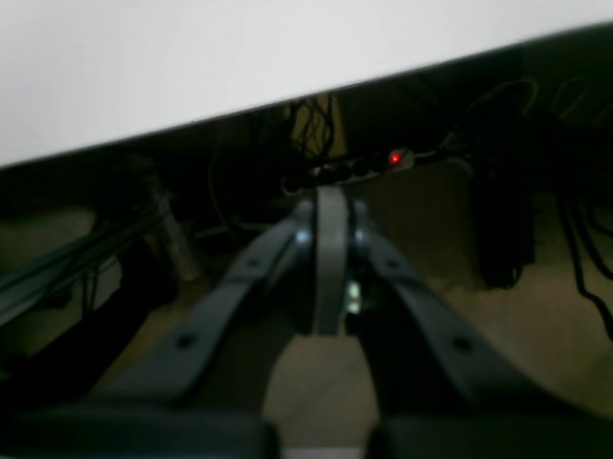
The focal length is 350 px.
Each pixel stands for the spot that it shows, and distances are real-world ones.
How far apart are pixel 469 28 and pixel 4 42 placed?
181mm

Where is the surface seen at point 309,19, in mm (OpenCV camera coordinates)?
(1, -73, 121)

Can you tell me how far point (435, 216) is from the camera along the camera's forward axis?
0.838m

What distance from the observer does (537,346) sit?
2.826ft

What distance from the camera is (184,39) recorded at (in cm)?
13.3

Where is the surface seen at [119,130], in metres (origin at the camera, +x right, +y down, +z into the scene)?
(-0.078, -0.042, 0.150)

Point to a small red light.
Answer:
(396, 157)

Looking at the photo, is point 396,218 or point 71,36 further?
point 396,218

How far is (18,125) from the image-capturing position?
159mm

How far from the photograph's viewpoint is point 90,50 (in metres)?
0.141

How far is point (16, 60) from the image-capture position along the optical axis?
14.9cm

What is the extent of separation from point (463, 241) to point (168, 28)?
847mm

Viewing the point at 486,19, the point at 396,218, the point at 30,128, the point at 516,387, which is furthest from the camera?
the point at 396,218

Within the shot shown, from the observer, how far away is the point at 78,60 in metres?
0.144

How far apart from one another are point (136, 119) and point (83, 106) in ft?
0.084

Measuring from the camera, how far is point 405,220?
0.858m

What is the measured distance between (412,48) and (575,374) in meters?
1.082

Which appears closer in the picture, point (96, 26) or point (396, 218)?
point (96, 26)
